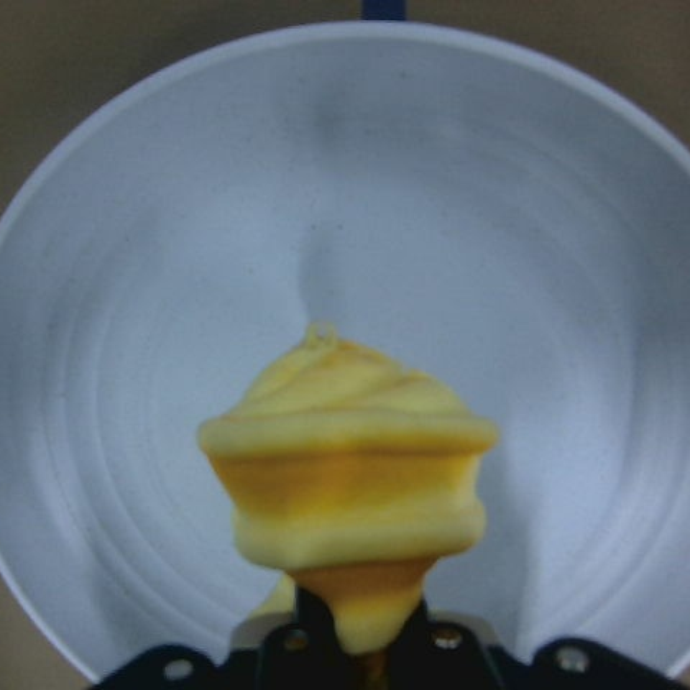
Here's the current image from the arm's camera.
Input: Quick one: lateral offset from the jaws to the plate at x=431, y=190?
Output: Estimate: 0.8 in to the right.
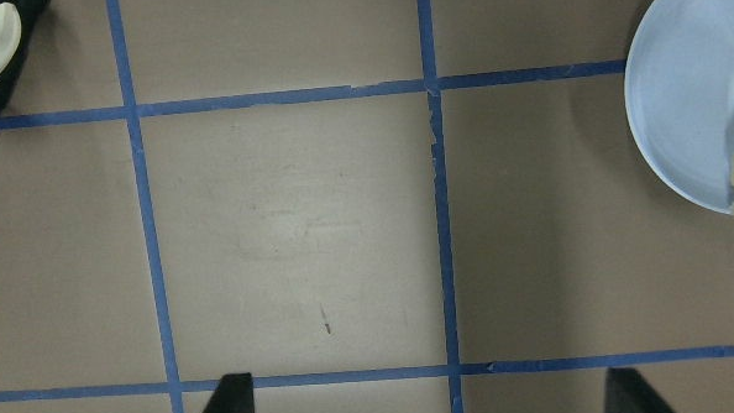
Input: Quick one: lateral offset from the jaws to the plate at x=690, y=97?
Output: Estimate: 8.6 in to the right.
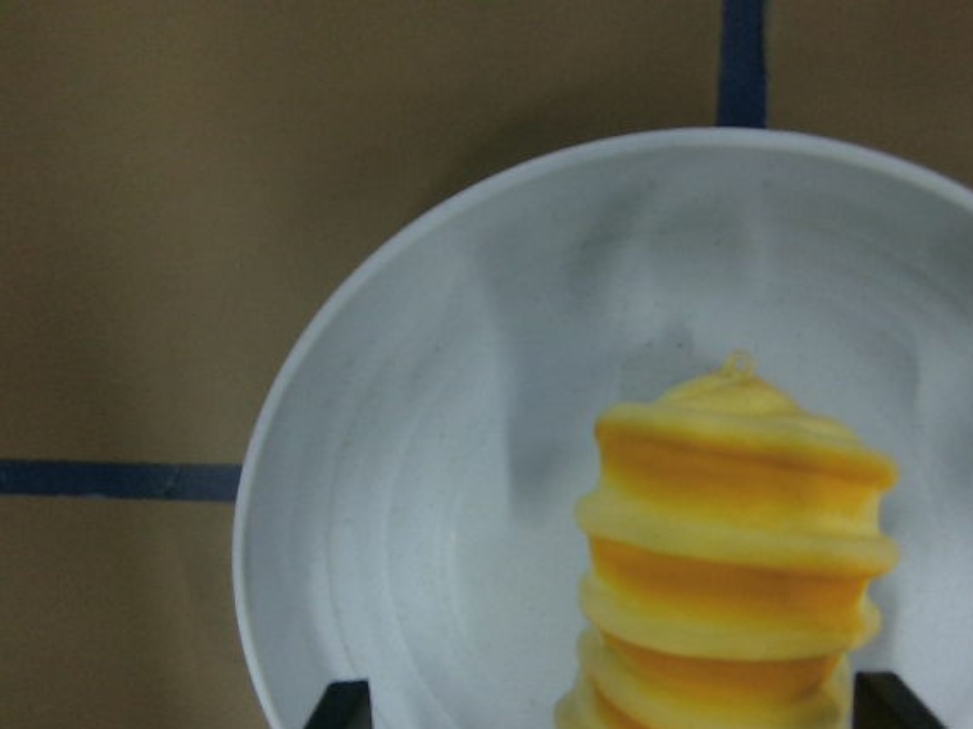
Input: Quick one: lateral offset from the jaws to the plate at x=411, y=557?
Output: Estimate: 1.8 in to the left.
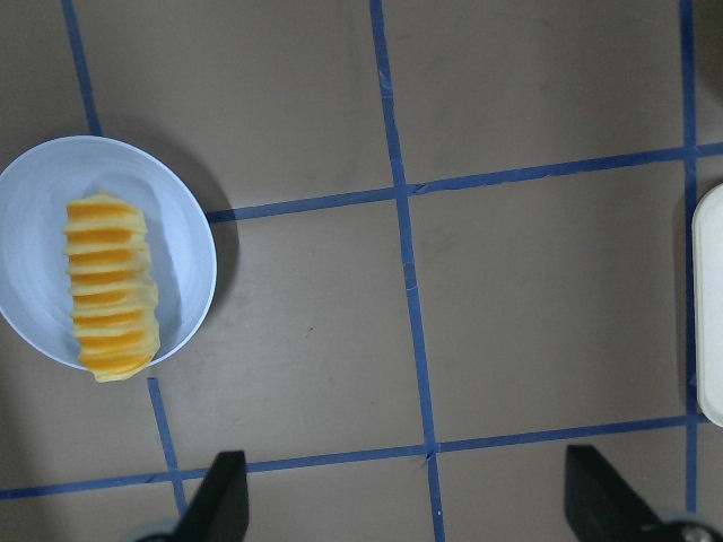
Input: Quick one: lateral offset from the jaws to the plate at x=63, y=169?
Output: Estimate: 10.3 in to the left.
